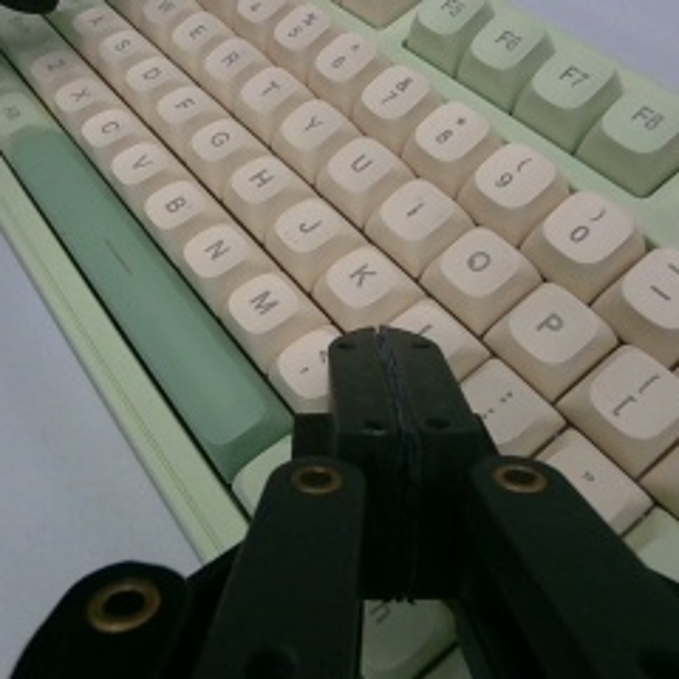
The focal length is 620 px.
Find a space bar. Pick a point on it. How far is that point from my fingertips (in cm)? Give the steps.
Where the fingertips would meet: pixel (373, 375), depth: about 11.2 cm
Space bar: pixel (227, 403), depth: about 12.1 cm
Ahead = object depth - fingertip depth = 12.1 - 11.2 = 0.9 cm
Right of the fingertips: about -2.8 cm
Down from the fingertips: about 0.6 cm
Total distance = sqrt(ahead^2 + right^2 + down^2) = sqrt(0.9^2 + (-2.8)^2 + 0.6^2) = 3.0 cm
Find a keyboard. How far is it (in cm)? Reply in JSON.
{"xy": [278, 173], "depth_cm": 14.5}
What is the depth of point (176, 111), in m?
0.163
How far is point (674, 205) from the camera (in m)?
0.125
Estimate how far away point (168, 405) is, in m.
0.128
